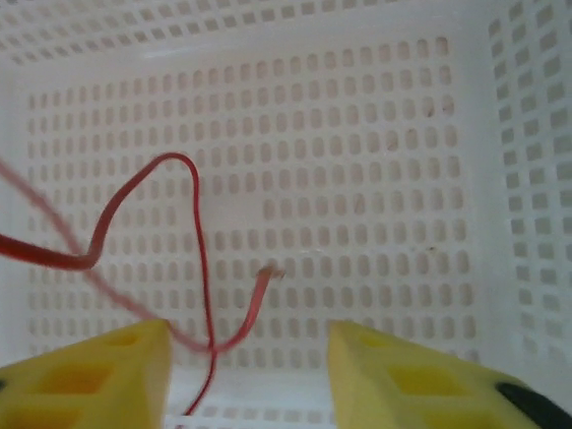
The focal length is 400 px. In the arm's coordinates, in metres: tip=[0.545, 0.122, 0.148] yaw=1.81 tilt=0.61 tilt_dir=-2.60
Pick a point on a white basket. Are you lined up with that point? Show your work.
White basket: pixel (367, 105)
Going straight down, the gripper lands at: (295, 285)
Gap right in the image ~ 0.039 m
Gap up in the image ~ 0.094 m
Image right, in the arm's axes = (cos(yaw), sin(yaw)) = (cos(1.81), sin(1.81)) = (-0.237, 0.972)
Image up, in the arm's axes = (-sin(yaw), cos(yaw)) = (-0.972, -0.237)
Move = gap right * image right + gap up * image up = 0.039 * (-0.237, 0.972) + 0.094 * (-0.972, -0.237) = (-0.101, 0.016) m
New position = tip + move = (0.545, 0.122) + (-0.101, 0.016) = (0.444, 0.138) m
Length of the move = sqrt((-0.101)**2 + 0.016**2) = 0.102 m
Lined up (within 0.02 m)? 0.102 >= 0.02, so no
